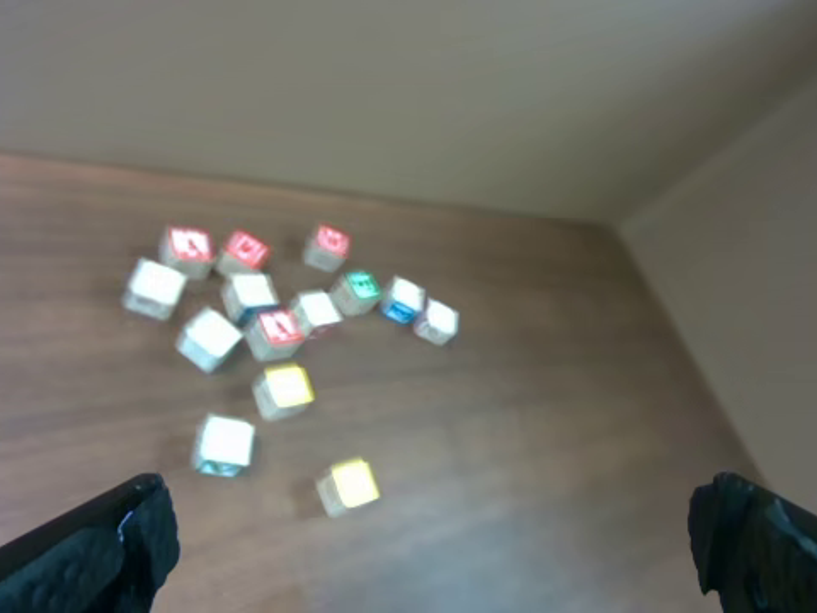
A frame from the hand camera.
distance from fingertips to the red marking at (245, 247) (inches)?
16.6 in
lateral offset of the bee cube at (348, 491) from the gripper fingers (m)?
0.070 m to the left
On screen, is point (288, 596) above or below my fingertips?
below
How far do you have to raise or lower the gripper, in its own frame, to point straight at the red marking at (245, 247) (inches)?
3.5 in down
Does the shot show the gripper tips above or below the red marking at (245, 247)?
below
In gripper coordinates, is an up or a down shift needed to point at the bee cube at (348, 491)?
down
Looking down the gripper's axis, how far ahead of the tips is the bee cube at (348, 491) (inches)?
9.4 in
